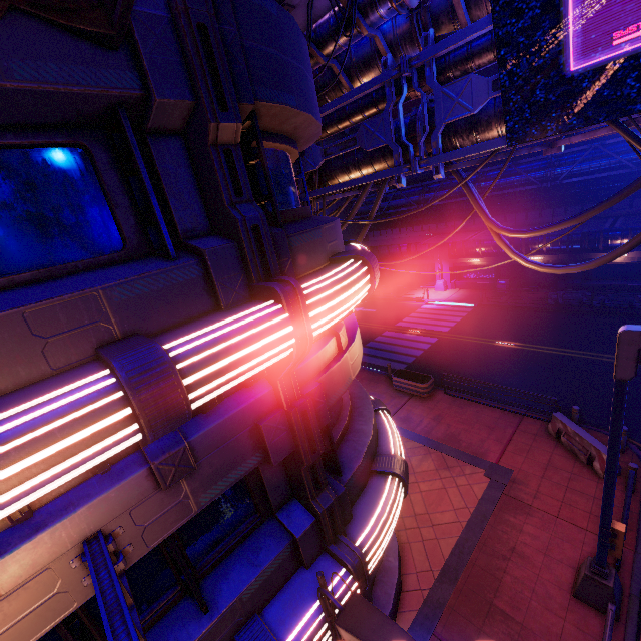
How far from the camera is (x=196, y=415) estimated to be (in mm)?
4109

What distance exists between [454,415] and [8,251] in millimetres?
16110

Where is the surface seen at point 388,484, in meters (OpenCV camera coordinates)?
(1.41, 3.42, 6.69)

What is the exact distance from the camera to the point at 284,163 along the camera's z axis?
231 inches

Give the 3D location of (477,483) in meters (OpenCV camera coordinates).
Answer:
(5.66, 5.88, 11.58)

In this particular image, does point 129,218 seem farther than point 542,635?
No

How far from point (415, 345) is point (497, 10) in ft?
63.9

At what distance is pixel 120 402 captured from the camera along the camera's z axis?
8.58 ft

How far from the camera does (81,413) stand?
7.98ft

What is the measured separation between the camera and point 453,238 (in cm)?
2727

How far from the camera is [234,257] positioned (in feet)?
13.0

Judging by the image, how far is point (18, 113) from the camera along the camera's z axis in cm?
287

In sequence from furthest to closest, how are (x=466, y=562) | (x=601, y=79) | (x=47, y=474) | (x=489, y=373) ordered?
(x=489, y=373), (x=466, y=562), (x=601, y=79), (x=47, y=474)

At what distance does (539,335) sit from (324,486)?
2105cm

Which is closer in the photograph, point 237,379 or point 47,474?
point 47,474

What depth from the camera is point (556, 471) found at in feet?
37.3

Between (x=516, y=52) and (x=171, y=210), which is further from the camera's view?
(x=516, y=52)

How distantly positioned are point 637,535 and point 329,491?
32.7 ft

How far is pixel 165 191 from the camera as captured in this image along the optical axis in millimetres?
3846

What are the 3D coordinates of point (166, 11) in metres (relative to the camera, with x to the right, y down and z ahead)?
(-1.53, -3.07, 3.19)

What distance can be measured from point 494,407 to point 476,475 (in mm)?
4337

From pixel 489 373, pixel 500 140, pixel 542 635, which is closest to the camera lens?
pixel 500 140

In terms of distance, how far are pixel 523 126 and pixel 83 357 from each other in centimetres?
817
